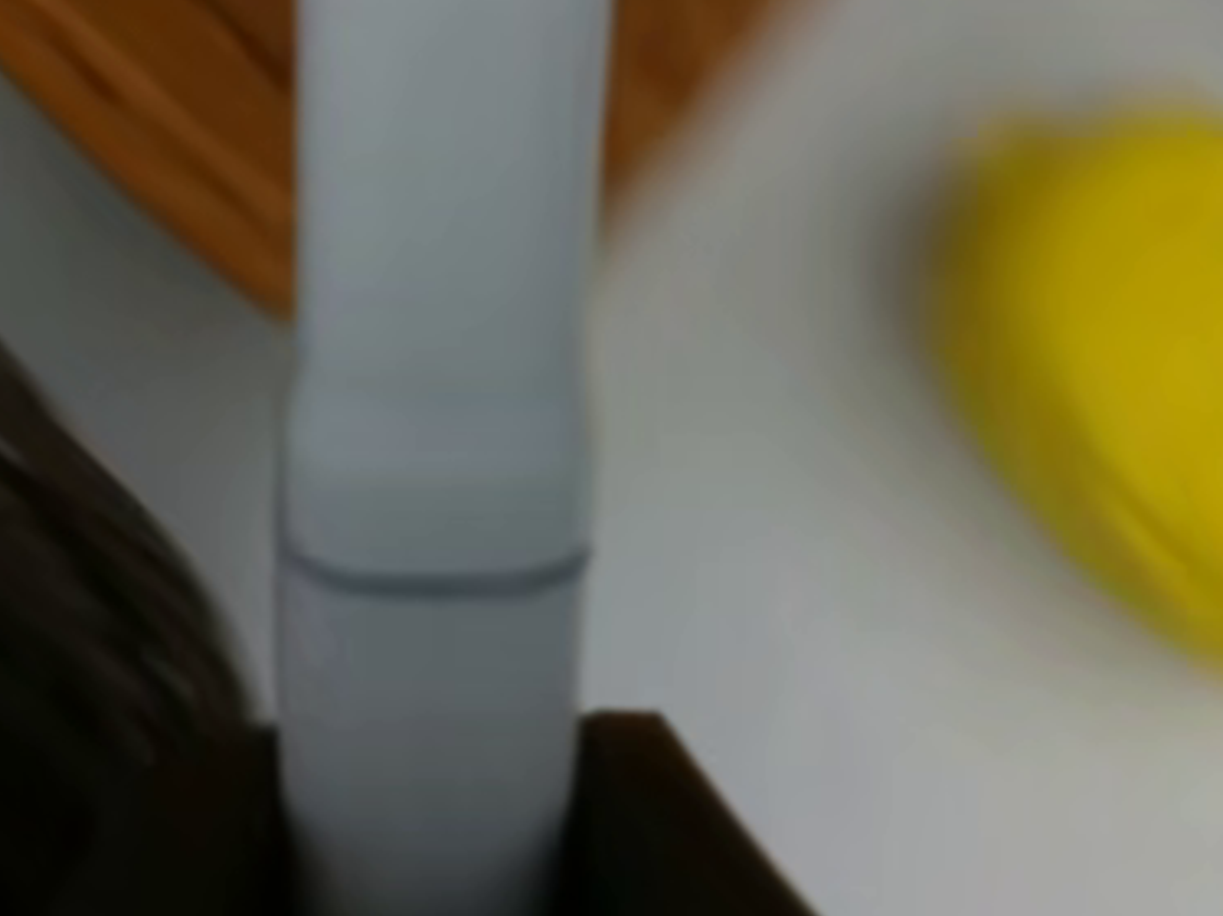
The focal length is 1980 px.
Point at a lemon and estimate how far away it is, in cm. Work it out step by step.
Location: (1159, 302)
Edge pixels: (1164, 112), (1164, 626)
Apparent size = 626 - 112 = 514 px
Physical size ≈ 7.1 cm
Depth = focal length * physical size / apparent size = 1980 * 7.1 / 514 = 27.4 cm
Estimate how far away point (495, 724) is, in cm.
9.8
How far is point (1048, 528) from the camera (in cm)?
30.0
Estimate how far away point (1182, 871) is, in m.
0.30
